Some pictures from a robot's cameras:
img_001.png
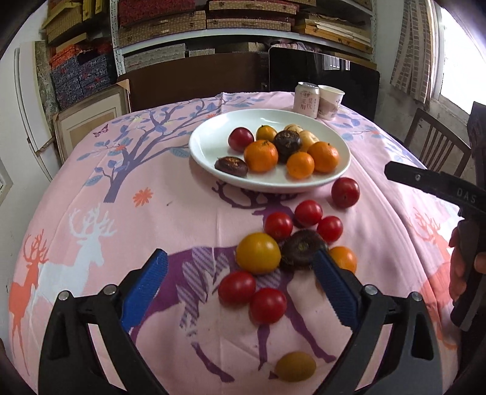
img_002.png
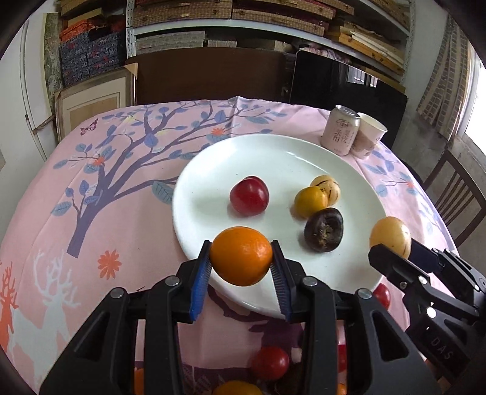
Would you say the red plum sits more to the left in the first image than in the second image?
no
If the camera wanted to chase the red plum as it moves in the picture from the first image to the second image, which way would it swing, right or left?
left
